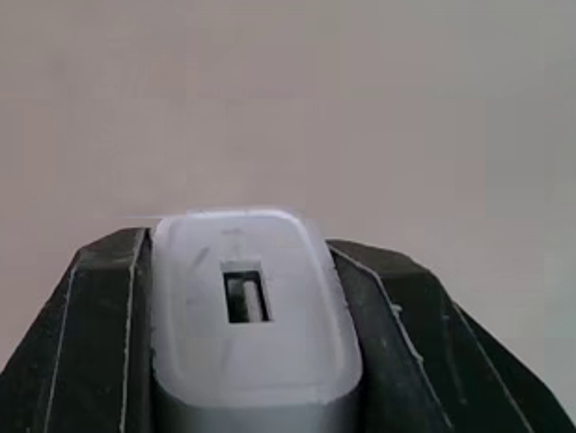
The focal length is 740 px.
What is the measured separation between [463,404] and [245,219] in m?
0.04

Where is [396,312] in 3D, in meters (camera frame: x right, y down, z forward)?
(0.010, 0.009, 0.075)

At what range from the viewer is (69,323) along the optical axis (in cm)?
7.0

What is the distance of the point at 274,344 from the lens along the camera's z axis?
80mm

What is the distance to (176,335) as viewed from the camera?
80 mm

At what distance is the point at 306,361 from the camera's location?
7.9 cm

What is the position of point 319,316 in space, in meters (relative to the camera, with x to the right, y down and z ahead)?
(0.003, 0.011, 0.084)

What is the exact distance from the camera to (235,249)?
0.09 m

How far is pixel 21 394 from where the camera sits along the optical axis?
0.204ft

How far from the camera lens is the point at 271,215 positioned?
0.10 m

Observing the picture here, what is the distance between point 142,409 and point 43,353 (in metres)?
0.01

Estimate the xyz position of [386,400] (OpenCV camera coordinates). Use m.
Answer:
(0.009, 0.018, 0.074)

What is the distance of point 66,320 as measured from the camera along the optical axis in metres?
0.07

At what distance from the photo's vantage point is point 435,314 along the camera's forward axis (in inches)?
2.99

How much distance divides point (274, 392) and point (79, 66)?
107 mm
